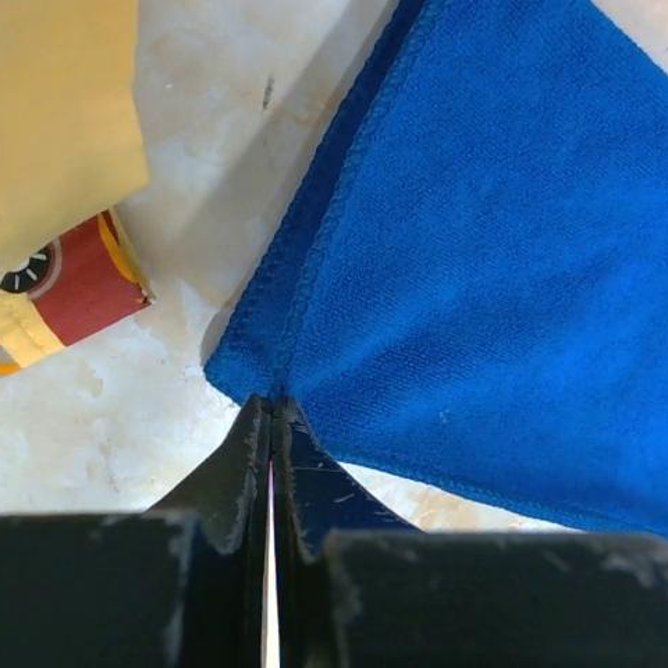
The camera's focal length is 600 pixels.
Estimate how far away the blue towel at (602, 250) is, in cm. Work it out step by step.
Actual span ~ 16.0 cm
Edge pixels: (522, 513), (658, 70)
Span in pixels = sqrt((658 - 522)**2 + (513 - 70)**2) = 463 px
Distance = focal length * actual span / span in pixels = 600 * 16.0 / 463 = 20.7 cm
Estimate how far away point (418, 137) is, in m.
0.168
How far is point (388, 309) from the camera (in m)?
0.185
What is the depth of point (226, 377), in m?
0.185
